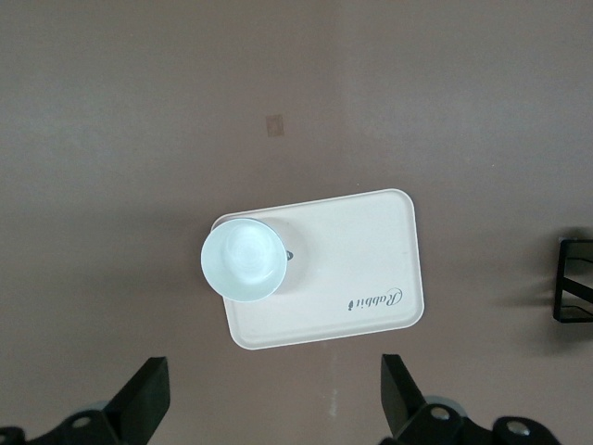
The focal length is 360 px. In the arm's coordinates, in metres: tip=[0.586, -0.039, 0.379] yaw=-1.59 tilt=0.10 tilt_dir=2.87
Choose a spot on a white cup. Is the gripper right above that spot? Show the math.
White cup: pixel (246, 257)
Going straight down, the gripper lands at: (298, 220)
Offset right in the picture: about -0.079 m
Offset up in the picture: about -0.052 m
Picture right, in the arm's axes = (cos(yaw), sin(yaw)) = (cos(-1.59), sin(-1.59)) = (-0.019, -1.000)
Picture up, in the arm's axes = (-sin(yaw), cos(yaw)) = (1.000, -0.019)
Move = offset right * picture right + offset up * picture up = -0.079 * (-0.019, -1.000) + (-0.052) * (1.000, -0.019) = (-0.050, 0.080) m
Goal = tip + move = (0.586, -0.039) + (-0.050, 0.080) = (0.536, 0.041) m
Length of the move = sqrt((-0.050)^2 + 0.080^2) = 0.094 m
Lined up (within 0.02 m)? 0.094 >= 0.02, so no
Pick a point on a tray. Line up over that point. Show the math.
Tray: pixel (353, 282)
Going straight down, the gripper lands at: (298, 220)
Offset right in the picture: about 0.082 m
Offset up in the picture: about -0.098 m
Picture right, in the arm's axes = (cos(yaw), sin(yaw)) = (cos(-1.59), sin(-1.59)) = (-0.019, -1.000)
Picture up, in the arm's axes = (-sin(yaw), cos(yaw)) = (1.000, -0.019)
Move = offset right * picture right + offset up * picture up = 0.082 * (-0.019, -1.000) + (-0.098) * (1.000, -0.019) = (-0.100, -0.080) m
Goal = tip + move = (0.586, -0.039) + (-0.100, -0.080) = (0.486, -0.119) m
Length of the move = sqrt((-0.100)^2 + (-0.080)^2) = 0.128 m
Lined up before moving (within 0.02 m)? 0.128 >= 0.02, so no
